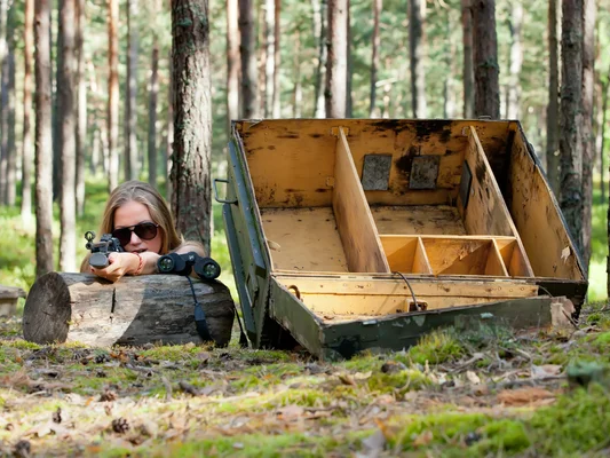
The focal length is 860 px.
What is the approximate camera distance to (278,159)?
8061mm

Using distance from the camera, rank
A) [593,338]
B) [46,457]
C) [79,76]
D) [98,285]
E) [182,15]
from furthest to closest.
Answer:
[79,76] → [182,15] → [98,285] → [593,338] → [46,457]

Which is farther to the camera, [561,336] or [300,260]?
[300,260]

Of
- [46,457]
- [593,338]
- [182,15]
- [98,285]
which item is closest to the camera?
[46,457]

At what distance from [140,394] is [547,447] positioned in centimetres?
229

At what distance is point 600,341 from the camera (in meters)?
4.47

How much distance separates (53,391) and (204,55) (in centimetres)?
573

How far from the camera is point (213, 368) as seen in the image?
541cm

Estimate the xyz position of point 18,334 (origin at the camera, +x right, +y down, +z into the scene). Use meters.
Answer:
(-2.66, 0.98, 7.98)

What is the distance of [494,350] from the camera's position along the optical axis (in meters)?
4.49

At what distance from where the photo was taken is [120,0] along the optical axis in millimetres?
35081

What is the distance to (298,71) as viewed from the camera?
41686 mm

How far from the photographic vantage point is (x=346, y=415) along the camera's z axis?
3.71 metres

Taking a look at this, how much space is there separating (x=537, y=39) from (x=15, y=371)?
39.4 metres

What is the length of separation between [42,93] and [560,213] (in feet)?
37.1

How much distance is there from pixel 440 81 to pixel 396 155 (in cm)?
3737

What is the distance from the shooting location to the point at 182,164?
9.66 metres

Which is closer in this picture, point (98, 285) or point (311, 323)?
point (311, 323)

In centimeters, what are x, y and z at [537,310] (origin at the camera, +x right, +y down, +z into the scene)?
(138, 49, 512)

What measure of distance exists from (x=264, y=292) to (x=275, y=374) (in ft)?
4.71

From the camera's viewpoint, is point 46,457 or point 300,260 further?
point 300,260

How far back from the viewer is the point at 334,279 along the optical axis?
5.81 m

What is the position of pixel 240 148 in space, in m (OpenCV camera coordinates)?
(-0.54, -0.68, 7.23)
